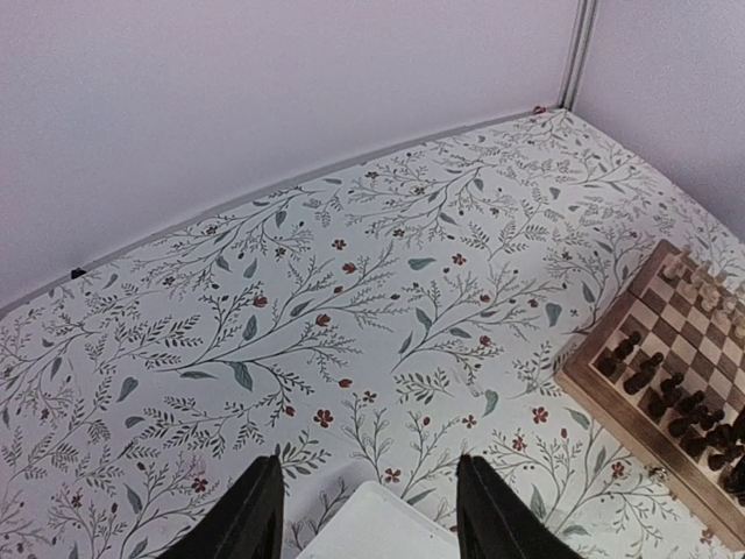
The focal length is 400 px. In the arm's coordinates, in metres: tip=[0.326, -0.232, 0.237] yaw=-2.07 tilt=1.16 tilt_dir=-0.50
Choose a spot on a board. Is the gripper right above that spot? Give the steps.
Board: at (700, 348)
Spot straight below the gripper: (370, 532)
Offset right in the image ≈ 0.363 m
Offset up in the image ≈ 0.132 m
Image right, in the arm's axes = (cos(yaw), sin(yaw)) = (cos(-2.07), sin(-2.07)) = (-0.479, -0.878)
Image up, in the arm's axes = (-sin(yaw), cos(yaw)) = (0.878, -0.479)
Move = offset right · image right + offset up · image up = 0.363 · (-0.479, -0.878) + 0.132 · (0.878, -0.479) = (-0.058, -0.382) m
Goal = tip + move = (0.326, -0.232) + (-0.058, -0.382) = (0.268, -0.614) m
Distance to move = √((-0.058)² + (-0.382)²) = 0.386 m
Lined up (within 0.02 m)? 0.386 ≥ 0.02, so no
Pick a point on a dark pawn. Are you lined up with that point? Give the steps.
Dark pawn: at (687, 404)
Spot straight below the gripper: (370, 532)
Offset right in the image ≈ 0.306 m
Offset up in the image ≈ 0.070 m
Image right, in the arm's axes = (cos(yaw), sin(yaw)) = (cos(-2.07), sin(-2.07)) = (-0.479, -0.878)
Image up, in the arm's axes = (-sin(yaw), cos(yaw)) = (0.878, -0.479)
Move = offset right · image right + offset up · image up = 0.306 · (-0.479, -0.878) + 0.070 · (0.878, -0.479) = (-0.085, -0.302) m
Goal = tip + move = (0.326, -0.232) + (-0.085, -0.302) = (0.241, -0.534) m
Distance to move = √((-0.085)² + (-0.302)²) = 0.314 m
Lined up (within 0.02 m)? 0.314 ≥ 0.02, so no
